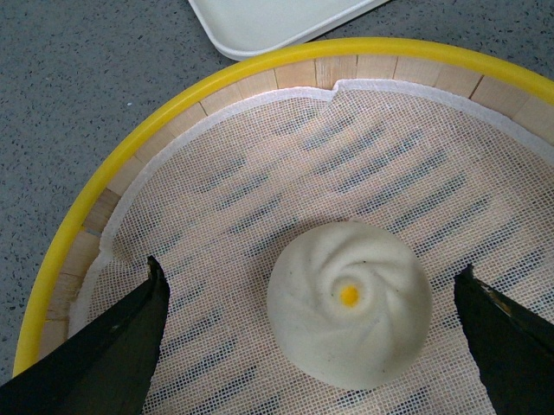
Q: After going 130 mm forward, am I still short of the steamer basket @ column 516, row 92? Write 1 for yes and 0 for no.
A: 0
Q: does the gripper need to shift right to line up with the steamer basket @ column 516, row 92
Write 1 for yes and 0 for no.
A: 1
